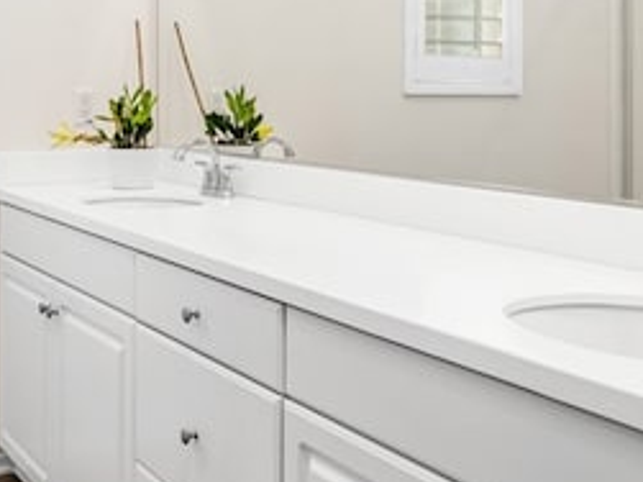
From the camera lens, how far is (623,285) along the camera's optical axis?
1.45 metres

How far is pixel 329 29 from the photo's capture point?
227cm

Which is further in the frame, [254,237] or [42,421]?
[42,421]

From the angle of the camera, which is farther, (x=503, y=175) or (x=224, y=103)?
(x=224, y=103)

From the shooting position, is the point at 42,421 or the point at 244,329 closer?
the point at 244,329

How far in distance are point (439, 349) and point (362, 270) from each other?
38 centimetres

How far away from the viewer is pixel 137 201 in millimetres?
2500

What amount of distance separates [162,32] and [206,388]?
1.60 m

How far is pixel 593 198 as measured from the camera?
1.65 m

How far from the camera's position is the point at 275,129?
248cm

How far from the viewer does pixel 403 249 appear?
1735mm

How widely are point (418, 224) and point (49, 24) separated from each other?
138cm

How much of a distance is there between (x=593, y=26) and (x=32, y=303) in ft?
5.01

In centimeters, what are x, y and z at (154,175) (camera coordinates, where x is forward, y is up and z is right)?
(295, 20, -52)

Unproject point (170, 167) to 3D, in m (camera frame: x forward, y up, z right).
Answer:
(2.90, 0.22, -0.46)

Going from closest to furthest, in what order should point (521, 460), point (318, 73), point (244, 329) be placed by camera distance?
point (521, 460) < point (244, 329) < point (318, 73)

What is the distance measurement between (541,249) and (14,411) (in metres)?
1.58

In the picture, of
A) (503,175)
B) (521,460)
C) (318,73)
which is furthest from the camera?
(318,73)

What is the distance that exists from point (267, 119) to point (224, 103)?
8.3 inches

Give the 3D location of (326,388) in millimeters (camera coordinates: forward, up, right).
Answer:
(1367, -200, 4)

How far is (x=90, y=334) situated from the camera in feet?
6.85

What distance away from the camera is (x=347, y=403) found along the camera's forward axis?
4.37 ft

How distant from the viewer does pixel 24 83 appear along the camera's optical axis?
2726 millimetres
